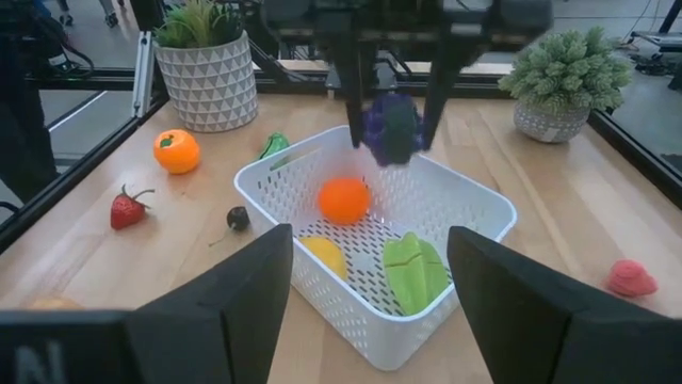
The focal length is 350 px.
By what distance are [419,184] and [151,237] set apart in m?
0.278

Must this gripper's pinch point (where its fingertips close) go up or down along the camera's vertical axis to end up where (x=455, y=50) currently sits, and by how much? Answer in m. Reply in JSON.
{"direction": "up", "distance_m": 0.109}

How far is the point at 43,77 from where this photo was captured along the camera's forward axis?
0.665 meters

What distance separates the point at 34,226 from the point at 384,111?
1.313 ft

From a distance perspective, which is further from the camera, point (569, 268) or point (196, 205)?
point (196, 205)

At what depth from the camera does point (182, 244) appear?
349mm

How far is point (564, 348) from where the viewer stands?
6.1cm

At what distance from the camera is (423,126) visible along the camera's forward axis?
24.0 centimetres

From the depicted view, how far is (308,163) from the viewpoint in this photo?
352mm

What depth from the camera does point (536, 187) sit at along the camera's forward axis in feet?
1.375

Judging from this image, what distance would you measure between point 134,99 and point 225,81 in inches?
7.97

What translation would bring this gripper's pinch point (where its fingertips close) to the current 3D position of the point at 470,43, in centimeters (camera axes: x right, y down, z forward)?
(7.4, -11.3, 11.2)

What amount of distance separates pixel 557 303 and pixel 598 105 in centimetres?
47.0

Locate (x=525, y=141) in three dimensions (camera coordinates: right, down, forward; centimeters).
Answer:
(27.5, -7.1, 50.6)

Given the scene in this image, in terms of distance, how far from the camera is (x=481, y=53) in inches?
8.86

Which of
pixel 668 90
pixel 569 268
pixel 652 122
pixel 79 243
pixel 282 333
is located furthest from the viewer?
pixel 668 90

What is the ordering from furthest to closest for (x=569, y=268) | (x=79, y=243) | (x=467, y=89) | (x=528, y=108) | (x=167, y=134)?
(x=467, y=89)
(x=528, y=108)
(x=167, y=134)
(x=79, y=243)
(x=569, y=268)

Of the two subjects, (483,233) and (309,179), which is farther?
(309,179)

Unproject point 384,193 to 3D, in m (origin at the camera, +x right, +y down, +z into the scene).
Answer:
(0.046, 0.004, 0.363)

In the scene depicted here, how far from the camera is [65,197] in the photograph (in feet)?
1.346

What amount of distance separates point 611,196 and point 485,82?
32.2 cm

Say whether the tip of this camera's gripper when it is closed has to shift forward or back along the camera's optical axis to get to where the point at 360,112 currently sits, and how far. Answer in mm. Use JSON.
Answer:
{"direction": "forward", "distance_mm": 134}

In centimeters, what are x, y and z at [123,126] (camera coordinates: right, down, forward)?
(-34.8, -10.1, 54.8)

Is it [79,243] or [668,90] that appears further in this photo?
[668,90]

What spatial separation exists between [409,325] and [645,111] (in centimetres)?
330.9

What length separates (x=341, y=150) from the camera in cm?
37.0

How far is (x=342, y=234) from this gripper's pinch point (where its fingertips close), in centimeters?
24.9
